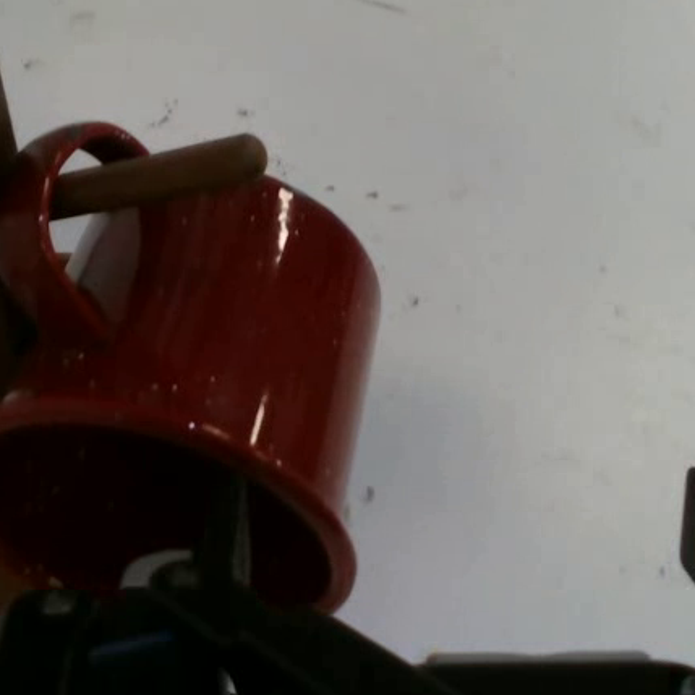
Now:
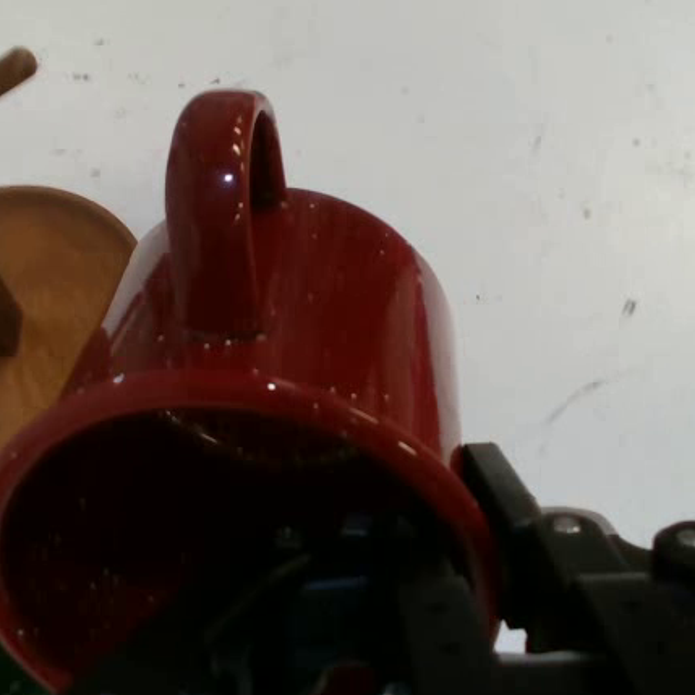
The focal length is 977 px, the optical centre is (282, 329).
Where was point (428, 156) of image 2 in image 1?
[622, 360]
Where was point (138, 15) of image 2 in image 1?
[296, 93]
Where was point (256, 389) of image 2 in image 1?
moved
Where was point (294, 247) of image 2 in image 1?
moved
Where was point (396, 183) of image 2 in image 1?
[577, 384]
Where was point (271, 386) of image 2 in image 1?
moved
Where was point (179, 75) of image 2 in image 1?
[330, 175]
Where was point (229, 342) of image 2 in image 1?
moved
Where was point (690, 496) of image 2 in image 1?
out of view
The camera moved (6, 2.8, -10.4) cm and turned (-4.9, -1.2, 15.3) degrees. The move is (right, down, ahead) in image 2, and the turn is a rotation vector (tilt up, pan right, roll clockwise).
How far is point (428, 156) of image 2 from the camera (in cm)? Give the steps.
Same point in image 1: (622, 360)
Lens distortion: small
Corrected for the turn = (622, 360) rotated by (4.9, 1.2, -15.3) degrees = (632, 183)
Disparity in x = 632 - 428 = 204 px
Pixels from centre = 632 - 282 = 350 px
Depth = (focal length * move right - pixels from centre * move ahead) / disparity = (977 * 6 - 350 * (-10.4)) / 204 = (5862 - (-3640)) / 204 = 9502 / 204 = 46.6 cm
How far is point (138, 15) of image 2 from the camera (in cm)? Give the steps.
Same point in image 1: (296, 93)
Lens distortion: small
Corrected for the turn = (296, 93) rotated by (4.9, 1.2, -15.3) degrees = (241, 6)
Disparity in x = 241 - 138 = 103 px
Pixels from centre = 241 - 282 = -41 px
Depth = (focal length * move right - pixels from centre * move ahead) / disparity = (977 * 6 - (-41) * (-10.4)) / 103 = (5862 - 426.4) / 103 = 5435.6 / 103 = 52.8 cm
